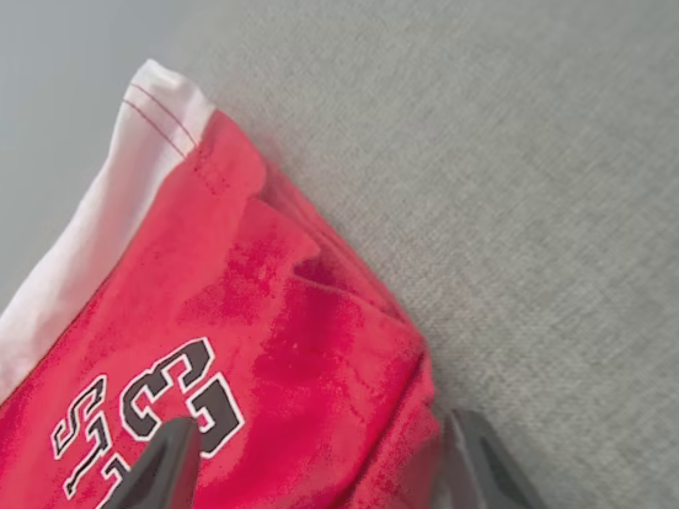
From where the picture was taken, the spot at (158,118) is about 17.9 centimetres away.
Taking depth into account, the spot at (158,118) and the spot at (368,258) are 8.0 centimetres apart.
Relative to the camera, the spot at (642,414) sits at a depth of 8.8 centimetres.
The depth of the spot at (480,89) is 14.0 centimetres.
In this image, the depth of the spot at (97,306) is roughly 17.9 centimetres.
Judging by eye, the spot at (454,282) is 11.9 centimetres from the camera.
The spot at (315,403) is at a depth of 11.6 centimetres.
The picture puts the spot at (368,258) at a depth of 13.8 centimetres.
